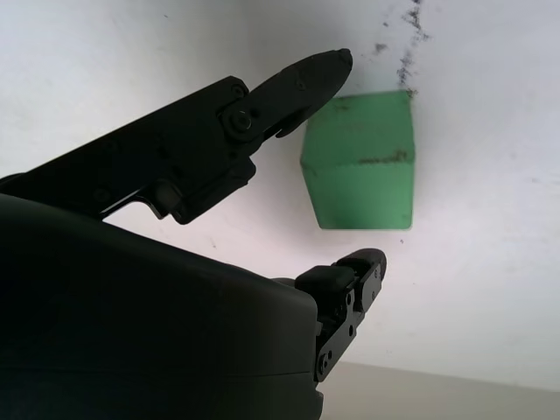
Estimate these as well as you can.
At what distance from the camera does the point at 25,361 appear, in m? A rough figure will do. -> 0.05 m.
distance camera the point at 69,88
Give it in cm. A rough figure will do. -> 20 cm.
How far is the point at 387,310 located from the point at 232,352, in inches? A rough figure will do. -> 14 in.
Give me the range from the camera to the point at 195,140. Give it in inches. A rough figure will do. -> 3 in.
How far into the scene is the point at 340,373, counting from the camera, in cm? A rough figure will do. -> 64 cm.
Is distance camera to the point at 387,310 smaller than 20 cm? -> No.
